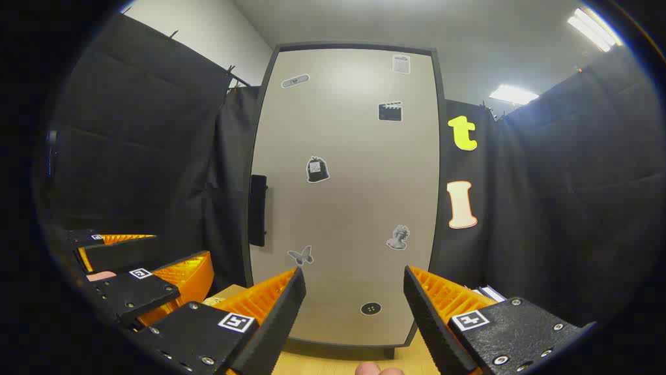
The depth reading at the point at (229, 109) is 1.14 m.
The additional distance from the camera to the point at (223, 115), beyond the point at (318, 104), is 0.73 m.
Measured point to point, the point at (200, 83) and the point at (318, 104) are 1.11 m apart.
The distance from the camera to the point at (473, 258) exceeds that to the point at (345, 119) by 0.46 m.
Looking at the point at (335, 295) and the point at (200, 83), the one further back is the point at (200, 83).
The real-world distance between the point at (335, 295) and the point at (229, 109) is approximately 1.31 m.
